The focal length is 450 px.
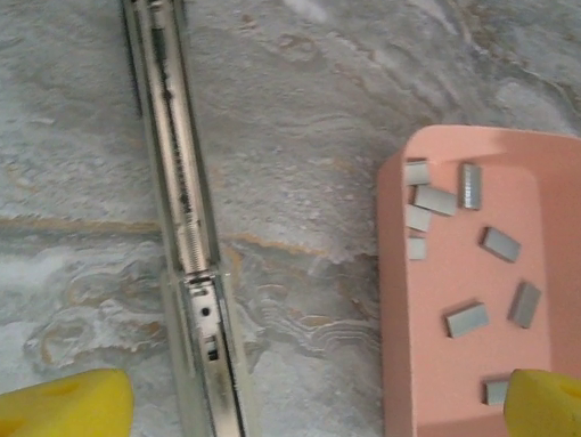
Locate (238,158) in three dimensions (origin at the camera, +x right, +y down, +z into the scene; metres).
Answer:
(-0.026, -0.031, 0.232)

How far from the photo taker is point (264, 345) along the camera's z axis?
0.736 ft

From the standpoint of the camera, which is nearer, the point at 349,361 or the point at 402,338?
the point at 402,338

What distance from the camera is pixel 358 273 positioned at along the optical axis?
0.242 meters

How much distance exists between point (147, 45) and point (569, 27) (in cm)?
28.5

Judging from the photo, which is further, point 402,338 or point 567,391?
point 402,338

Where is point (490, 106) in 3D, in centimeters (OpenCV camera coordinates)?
(12.7, -7.1, 27.9)

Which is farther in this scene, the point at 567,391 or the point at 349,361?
the point at 349,361

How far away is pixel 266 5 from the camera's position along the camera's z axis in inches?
9.66

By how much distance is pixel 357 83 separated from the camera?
0.255 m

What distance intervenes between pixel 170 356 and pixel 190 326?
3.3 centimetres

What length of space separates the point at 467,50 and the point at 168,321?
0.239 metres

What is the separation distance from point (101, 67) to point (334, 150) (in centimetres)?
12.3

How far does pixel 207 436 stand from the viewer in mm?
199

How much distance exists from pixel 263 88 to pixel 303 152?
40mm

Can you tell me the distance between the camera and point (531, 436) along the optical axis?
0.080 m

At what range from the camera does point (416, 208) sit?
249 mm

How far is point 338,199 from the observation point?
24.4 centimetres

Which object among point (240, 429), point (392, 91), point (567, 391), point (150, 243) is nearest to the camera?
point (567, 391)

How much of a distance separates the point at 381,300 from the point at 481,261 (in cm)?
7.1

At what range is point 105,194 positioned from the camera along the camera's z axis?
0.213 m

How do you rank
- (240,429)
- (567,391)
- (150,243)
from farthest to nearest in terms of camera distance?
(150,243), (240,429), (567,391)

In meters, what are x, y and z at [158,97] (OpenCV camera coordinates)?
(-0.057, -0.053, 0.199)
